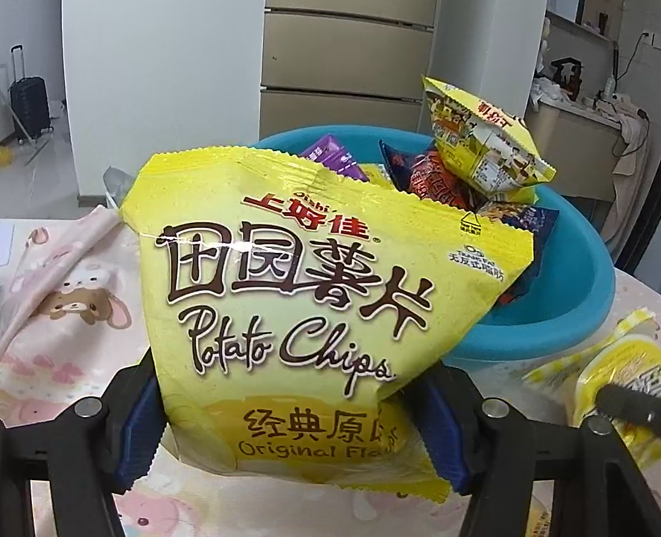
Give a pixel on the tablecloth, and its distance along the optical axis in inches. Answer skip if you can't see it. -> (92, 347), 9.4 inches
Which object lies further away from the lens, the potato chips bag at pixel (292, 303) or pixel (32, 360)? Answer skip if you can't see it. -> pixel (32, 360)
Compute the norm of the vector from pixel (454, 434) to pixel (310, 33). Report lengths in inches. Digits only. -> 45.2
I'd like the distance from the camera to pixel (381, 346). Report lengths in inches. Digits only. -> 3.3
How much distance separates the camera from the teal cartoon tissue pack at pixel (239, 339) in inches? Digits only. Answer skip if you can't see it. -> skip
